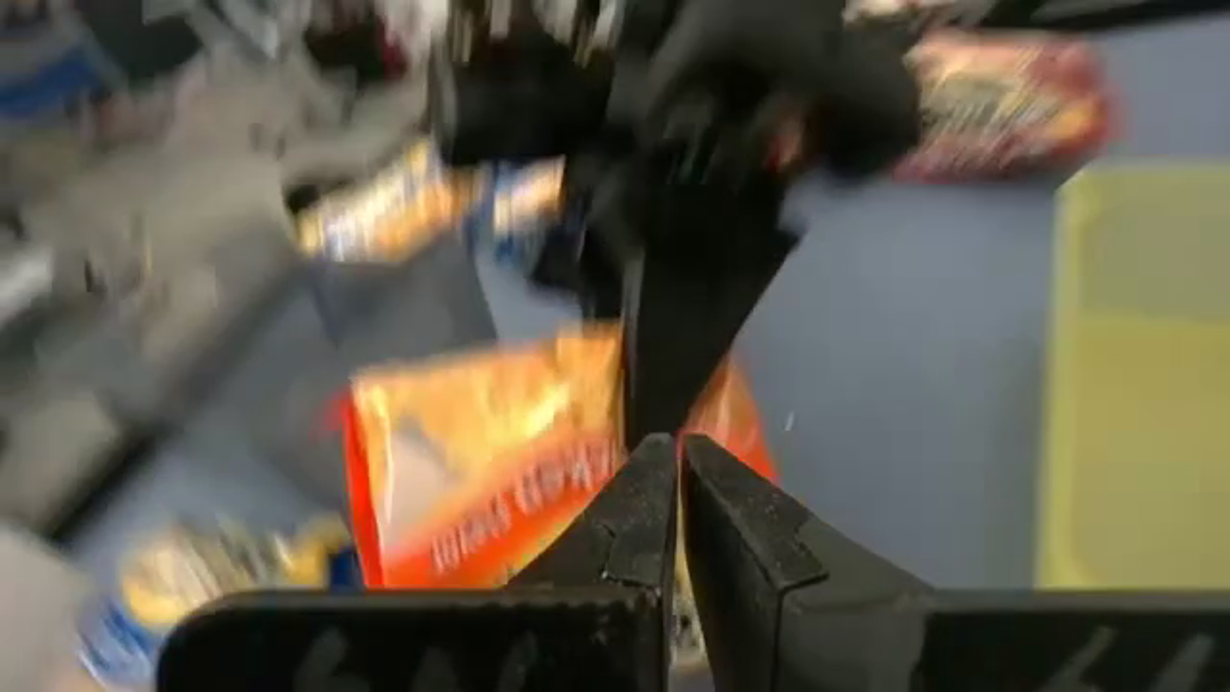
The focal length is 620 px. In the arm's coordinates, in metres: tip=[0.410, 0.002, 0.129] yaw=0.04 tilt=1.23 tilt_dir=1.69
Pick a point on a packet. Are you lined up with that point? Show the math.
Packet: pixel (1019, 114)
Where the gripper would land if lowered vertically: below the image
Error right in the image ~ 0.193 m
Error up in the image ~ 0.269 m
Image right, in the arm's axes = (cos(yaw), sin(yaw)) = (cos(0.04), sin(0.04)) = (0.999, 0.040)
Image up, in the arm's axes = (-sin(yaw), cos(yaw)) = (-0.040, 0.999)
Move = error right * image right + error up * image up = 0.193 * (0.999, 0.040) + 0.269 * (-0.040, 0.999) = (0.182, 0.276) m
Target = tip + move = (0.410, 0.002) + (0.182, 0.276) = (0.592, 0.278) m
Distance to move = sqrt(0.182**2 + 0.276**2) = 0.331 m
Lined up (within 0.02 m)? 0.331 >= 0.02, so no
